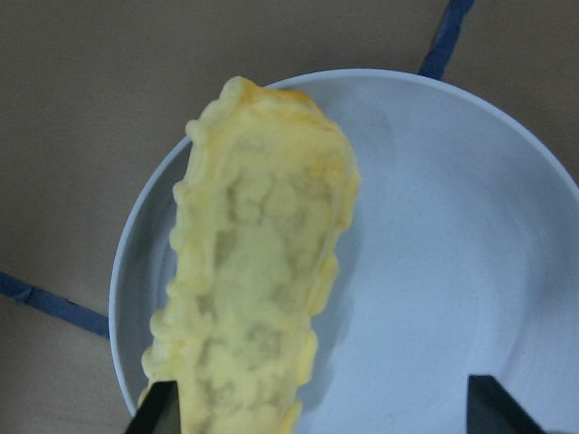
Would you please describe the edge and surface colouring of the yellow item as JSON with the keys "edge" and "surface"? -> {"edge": "wavy and scalloped", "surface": "pale yellow with slightly darker patches"}
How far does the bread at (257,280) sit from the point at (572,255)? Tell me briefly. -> Close to 12.5 cm.
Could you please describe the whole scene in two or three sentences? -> A round, light bluish-white plate sits on a brownish-grey surface with dark blue stripes or strips visible beside it. A long, pale yellow item that looks like bread lies on the left part of the plate, while the rest of the plate is empty. Dark shapes, probably the gripper's fingers, show at the bottom edge of the photo.
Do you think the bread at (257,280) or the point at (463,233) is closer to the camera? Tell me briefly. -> The nearer one is the bread at (257,280).
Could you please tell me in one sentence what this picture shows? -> A pale yellow, bread-like item with wavy edges rests on the left side of a light-coloured round plate, seen from above.
